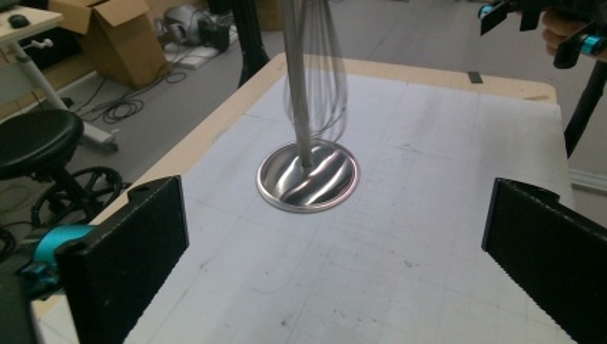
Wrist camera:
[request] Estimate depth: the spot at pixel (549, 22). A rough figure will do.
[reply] 38 centimeters
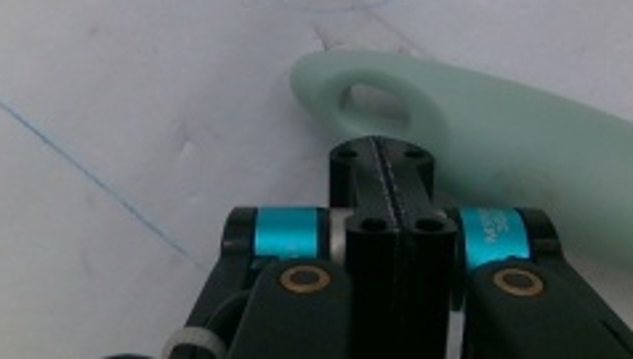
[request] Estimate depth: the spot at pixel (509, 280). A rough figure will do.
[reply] 7 centimeters
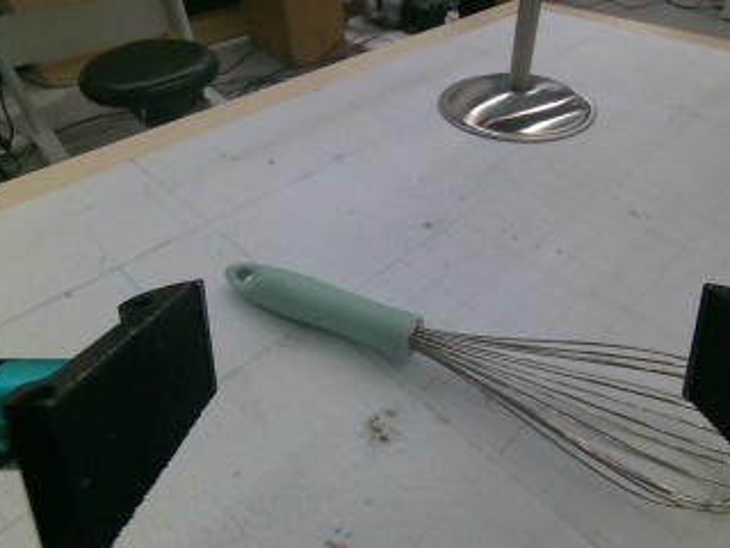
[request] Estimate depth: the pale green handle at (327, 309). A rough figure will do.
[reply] 27 centimeters
